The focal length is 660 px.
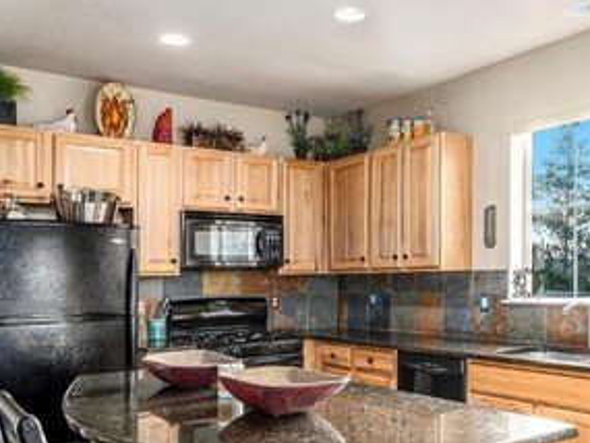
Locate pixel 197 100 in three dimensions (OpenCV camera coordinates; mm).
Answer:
(-697, -900, 5239)

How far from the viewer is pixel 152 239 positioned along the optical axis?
4582mm

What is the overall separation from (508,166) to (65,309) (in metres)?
2.70

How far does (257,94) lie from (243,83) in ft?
0.90

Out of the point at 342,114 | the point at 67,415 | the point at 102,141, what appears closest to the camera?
the point at 67,415

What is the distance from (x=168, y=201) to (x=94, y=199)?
783 mm

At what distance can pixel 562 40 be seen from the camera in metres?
3.71

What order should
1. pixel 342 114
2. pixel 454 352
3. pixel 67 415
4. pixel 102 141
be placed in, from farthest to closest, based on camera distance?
pixel 342 114, pixel 102 141, pixel 454 352, pixel 67 415

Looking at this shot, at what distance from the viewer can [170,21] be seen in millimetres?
3681

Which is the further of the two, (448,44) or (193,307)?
(193,307)

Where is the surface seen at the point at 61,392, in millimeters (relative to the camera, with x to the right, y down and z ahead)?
(-1192, 898, 3648)

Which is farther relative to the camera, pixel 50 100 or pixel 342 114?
pixel 342 114

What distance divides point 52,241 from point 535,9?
9.08ft

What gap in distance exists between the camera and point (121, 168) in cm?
453

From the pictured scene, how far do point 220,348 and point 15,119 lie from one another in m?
1.89

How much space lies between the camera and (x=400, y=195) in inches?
178

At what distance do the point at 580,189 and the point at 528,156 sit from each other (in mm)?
457

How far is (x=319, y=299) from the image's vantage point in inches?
221

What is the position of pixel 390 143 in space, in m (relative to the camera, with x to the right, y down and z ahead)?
(0.69, -0.54, 4.69)

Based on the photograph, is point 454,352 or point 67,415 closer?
point 67,415

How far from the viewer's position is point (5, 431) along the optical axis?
146 centimetres

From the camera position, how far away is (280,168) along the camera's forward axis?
5.11 m

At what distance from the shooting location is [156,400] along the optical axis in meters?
2.16
